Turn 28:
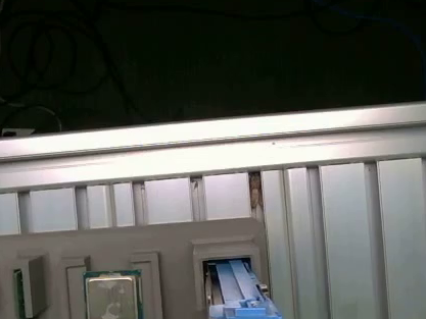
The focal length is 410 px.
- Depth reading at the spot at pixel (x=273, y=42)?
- 1.123 meters
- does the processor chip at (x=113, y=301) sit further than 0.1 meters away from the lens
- Yes
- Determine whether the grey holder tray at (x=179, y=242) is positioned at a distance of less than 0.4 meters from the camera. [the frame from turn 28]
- Yes
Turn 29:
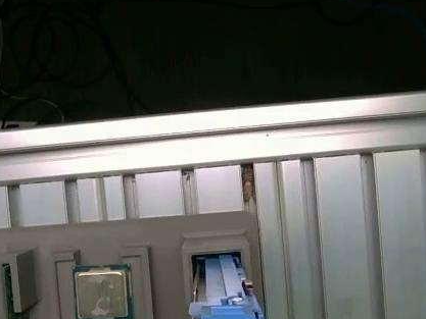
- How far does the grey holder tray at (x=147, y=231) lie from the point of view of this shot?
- 0.261 meters
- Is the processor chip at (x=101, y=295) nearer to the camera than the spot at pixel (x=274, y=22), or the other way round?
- The processor chip at (x=101, y=295)
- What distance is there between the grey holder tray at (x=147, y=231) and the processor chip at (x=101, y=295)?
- 0.049 meters
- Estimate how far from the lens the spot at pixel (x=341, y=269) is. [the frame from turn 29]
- 0.267 meters
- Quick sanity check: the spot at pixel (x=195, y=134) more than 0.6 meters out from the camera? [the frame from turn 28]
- No
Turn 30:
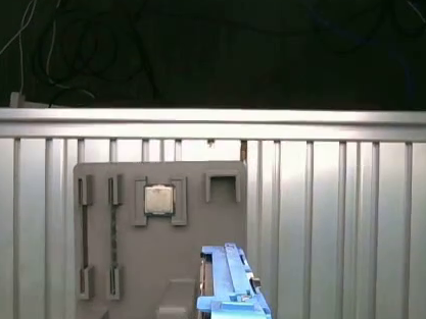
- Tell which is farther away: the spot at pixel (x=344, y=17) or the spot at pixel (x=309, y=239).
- The spot at pixel (x=344, y=17)
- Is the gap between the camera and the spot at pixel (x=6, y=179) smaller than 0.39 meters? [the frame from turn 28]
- Yes
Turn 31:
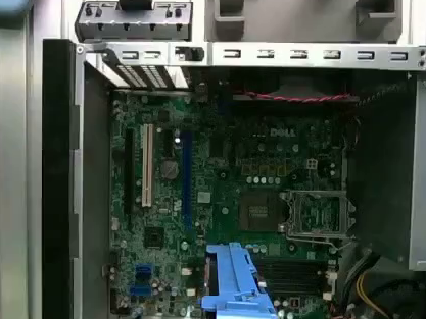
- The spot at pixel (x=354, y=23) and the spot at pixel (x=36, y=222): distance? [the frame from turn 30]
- 1.198 meters
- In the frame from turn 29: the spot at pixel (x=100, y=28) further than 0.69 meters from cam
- Yes
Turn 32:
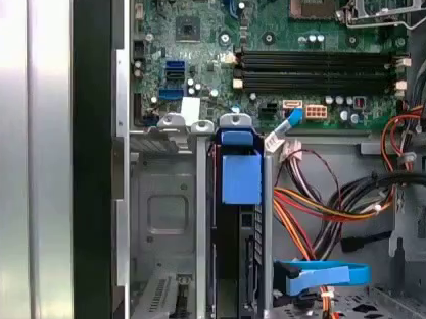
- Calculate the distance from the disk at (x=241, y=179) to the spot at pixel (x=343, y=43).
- 0.216 meters
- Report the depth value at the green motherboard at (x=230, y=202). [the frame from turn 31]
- 0.423 meters
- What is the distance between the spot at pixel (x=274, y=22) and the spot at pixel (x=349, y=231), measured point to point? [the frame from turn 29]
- 0.941 meters
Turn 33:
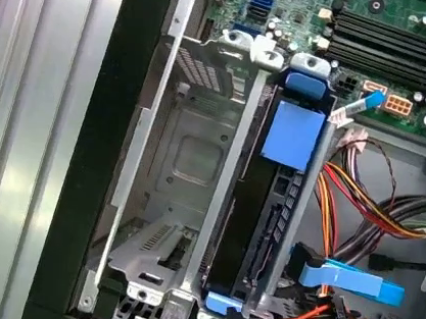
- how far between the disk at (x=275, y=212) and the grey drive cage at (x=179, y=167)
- 0.166 meters
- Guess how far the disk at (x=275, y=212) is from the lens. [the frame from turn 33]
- 0.186 meters
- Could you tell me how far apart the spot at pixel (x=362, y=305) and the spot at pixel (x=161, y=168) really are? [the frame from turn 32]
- 0.212 meters
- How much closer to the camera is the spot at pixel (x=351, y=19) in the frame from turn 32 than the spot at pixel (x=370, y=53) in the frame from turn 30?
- 0.969 meters
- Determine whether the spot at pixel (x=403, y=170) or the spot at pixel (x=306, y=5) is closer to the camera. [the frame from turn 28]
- The spot at pixel (x=403, y=170)
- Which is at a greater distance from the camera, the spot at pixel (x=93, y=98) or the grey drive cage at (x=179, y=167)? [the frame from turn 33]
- The grey drive cage at (x=179, y=167)
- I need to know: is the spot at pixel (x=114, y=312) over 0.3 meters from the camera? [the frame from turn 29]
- No
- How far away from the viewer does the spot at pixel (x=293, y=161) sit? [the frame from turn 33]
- 0.180 meters
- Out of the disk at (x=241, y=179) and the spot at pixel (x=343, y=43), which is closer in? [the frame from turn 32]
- The disk at (x=241, y=179)
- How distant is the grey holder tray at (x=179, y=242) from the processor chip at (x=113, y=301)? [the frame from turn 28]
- 0.056 meters
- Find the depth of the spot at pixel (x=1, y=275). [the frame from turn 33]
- 0.354 meters
